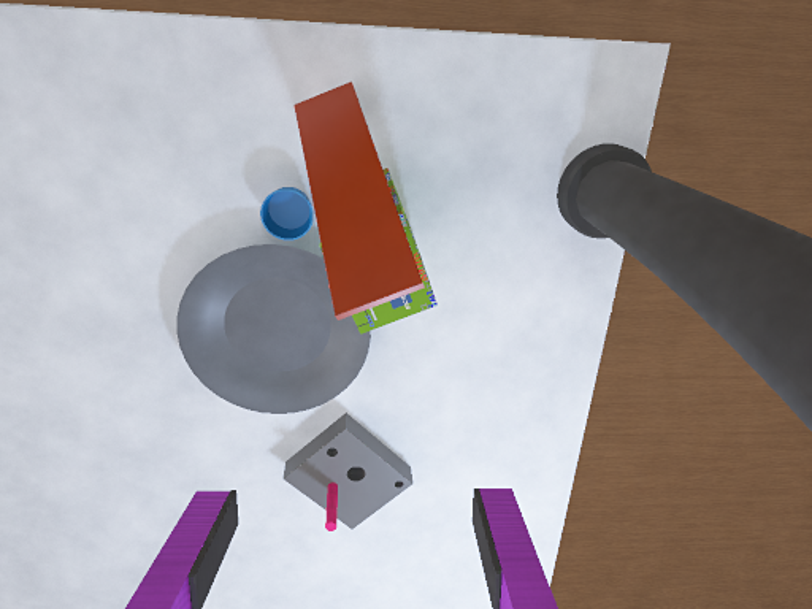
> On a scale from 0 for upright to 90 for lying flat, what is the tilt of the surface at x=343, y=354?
Roughly 62°.
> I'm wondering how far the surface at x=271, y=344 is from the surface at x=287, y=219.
Roughly 5 inches.
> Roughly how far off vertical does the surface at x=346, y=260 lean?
Roughly 25°.
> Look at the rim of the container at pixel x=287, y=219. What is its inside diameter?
Roughly 2 inches.
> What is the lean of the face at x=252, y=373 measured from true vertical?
Roughly 69°.
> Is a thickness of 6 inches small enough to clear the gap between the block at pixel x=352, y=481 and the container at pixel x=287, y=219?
Yep.
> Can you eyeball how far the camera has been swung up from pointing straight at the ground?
Roughly 25°.
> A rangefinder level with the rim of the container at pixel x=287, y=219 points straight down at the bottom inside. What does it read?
Roughly 1 inch.
